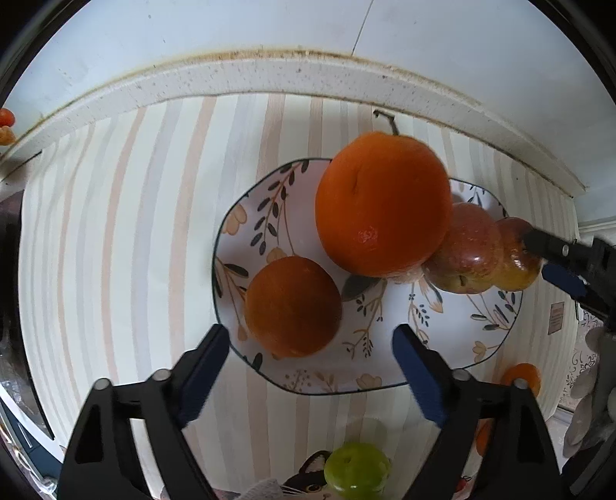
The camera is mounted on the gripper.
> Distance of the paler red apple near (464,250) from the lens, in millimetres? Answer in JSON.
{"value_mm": 119}
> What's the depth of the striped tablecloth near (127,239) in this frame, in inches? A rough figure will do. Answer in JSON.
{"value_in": 6}
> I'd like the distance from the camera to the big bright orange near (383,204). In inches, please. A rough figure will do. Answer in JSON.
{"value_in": 4}
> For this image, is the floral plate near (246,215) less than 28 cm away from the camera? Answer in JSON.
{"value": true}
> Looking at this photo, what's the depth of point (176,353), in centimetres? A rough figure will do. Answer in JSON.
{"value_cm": 16}
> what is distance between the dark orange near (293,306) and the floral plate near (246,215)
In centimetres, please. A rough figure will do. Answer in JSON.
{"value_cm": 7}
